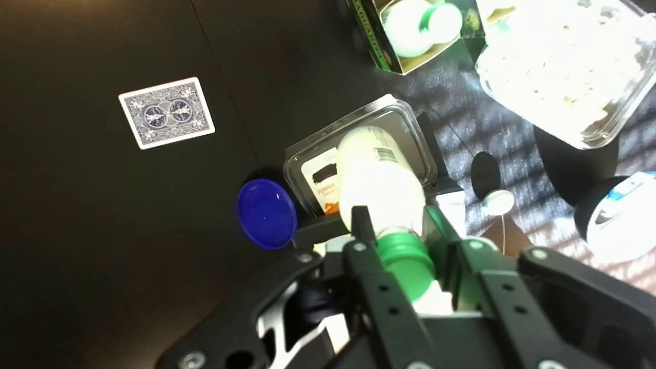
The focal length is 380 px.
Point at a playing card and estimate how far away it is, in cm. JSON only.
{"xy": [165, 108], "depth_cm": 42.5}
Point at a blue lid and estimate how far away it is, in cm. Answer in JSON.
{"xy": [265, 205], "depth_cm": 47.2}
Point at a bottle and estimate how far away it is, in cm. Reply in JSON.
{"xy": [422, 24], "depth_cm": 27.9}
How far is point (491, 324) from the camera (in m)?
0.091
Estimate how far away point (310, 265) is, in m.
0.116
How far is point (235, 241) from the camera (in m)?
0.492
